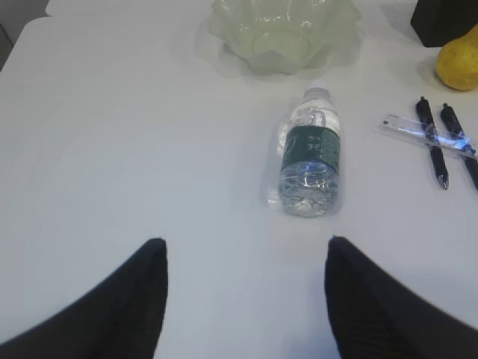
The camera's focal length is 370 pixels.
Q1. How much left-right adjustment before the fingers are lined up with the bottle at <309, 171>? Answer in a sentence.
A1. The horizontal offset in the image from the tool tip to the bottle at <309, 171> is 64 mm to the right.

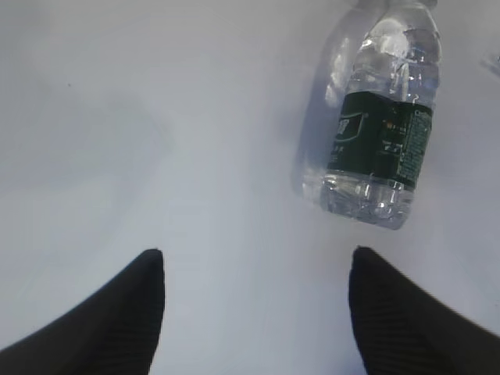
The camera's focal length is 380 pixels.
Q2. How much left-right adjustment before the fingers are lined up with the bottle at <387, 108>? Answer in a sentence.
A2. The horizontal offset in the image from the tool tip to the bottle at <387, 108> is 84 mm to the right.

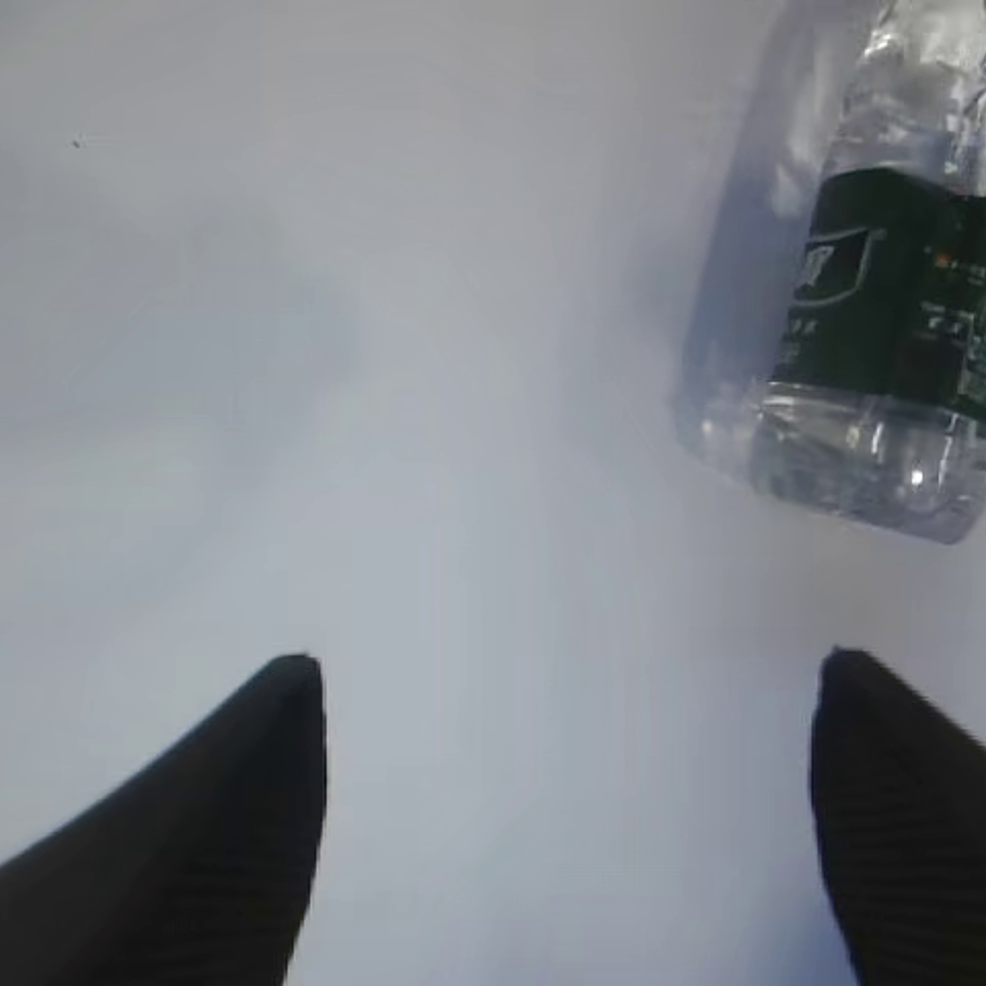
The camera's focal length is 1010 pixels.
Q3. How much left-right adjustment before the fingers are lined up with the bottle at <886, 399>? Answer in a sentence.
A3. The horizontal offset in the image from the tool tip to the bottle at <886, 399> is 75 mm to the right.

